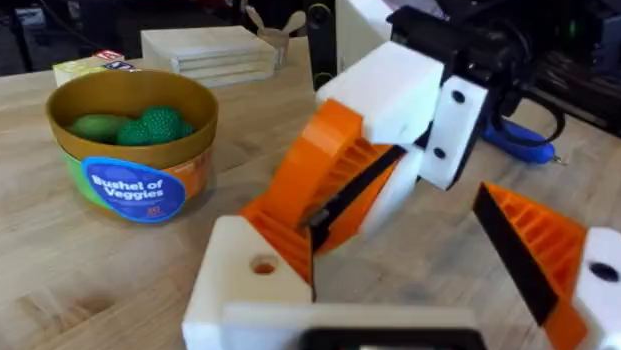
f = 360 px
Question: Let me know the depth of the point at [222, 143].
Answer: 18.3 inches

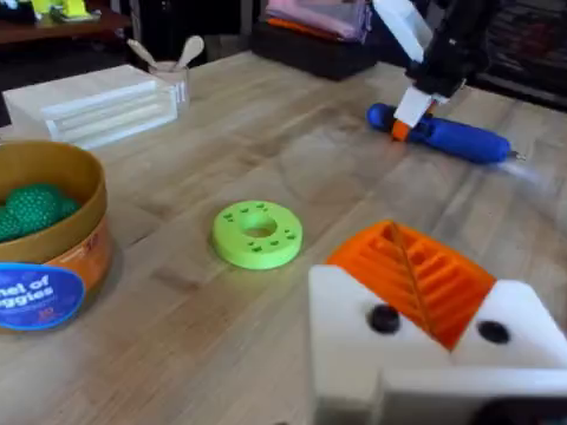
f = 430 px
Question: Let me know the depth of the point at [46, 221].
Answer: 11.3 inches

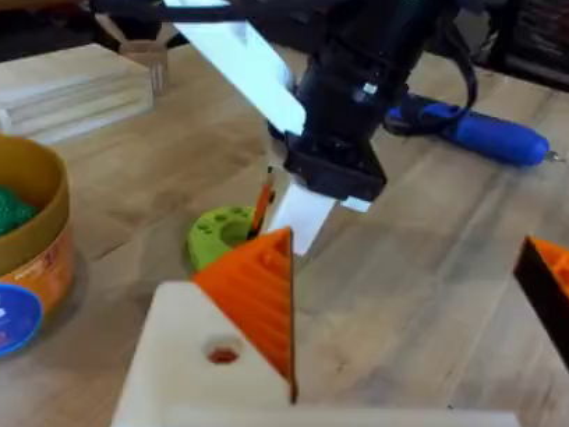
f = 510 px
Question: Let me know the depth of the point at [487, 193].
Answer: 21.7 inches

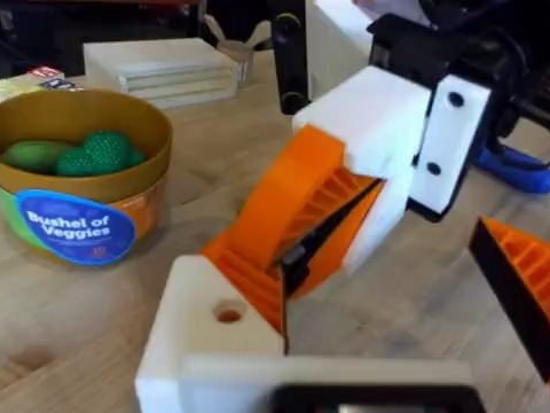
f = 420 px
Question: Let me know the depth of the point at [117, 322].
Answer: 12.1 inches

